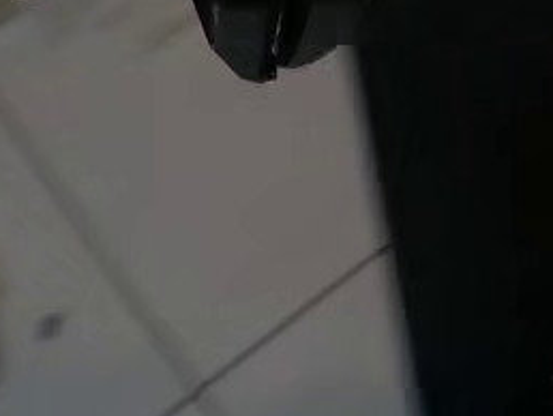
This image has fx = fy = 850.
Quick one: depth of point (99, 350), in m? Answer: 0.621 m
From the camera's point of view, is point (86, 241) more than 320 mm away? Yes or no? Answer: Yes
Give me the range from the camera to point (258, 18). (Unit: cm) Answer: 8.3 cm
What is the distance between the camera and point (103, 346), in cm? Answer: 62.2 cm
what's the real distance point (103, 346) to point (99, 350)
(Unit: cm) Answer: 0.4 cm
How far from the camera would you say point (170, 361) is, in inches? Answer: 24.4 in
